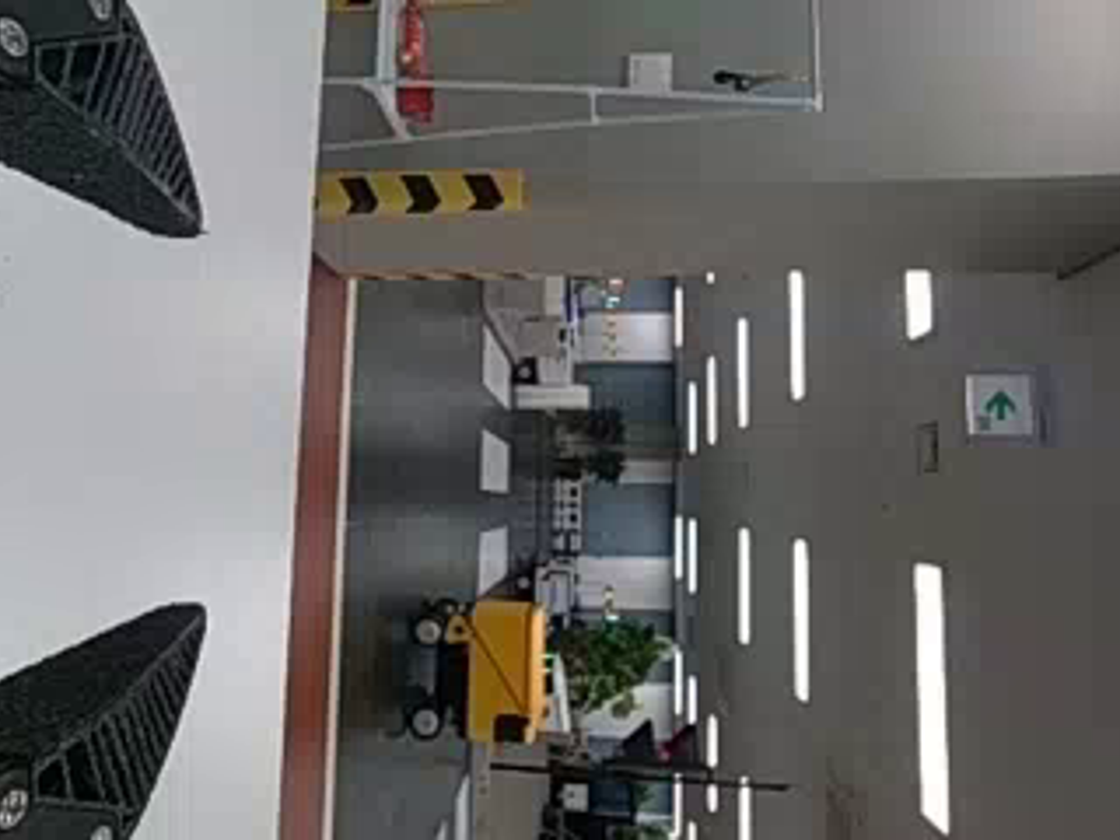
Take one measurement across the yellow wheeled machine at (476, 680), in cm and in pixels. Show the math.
True size ≈ 73.0 cm
Edges: (476, 603), (476, 740)
Size in pixels = 740 − 603 = 137 px
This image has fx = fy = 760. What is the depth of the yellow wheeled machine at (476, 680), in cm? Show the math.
Distance from the camera = focal length × true size / size in pixels = 760 × 73.0 / 137 = 405.0 cm
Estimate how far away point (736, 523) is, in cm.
916.0
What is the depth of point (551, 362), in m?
9.489
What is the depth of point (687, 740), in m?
6.351
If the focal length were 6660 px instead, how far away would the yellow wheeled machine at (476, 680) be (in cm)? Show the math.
Distance from the camera = focal length × true size / size in pixels = 6660 × 73.0 / 137 = 3548.8 cm
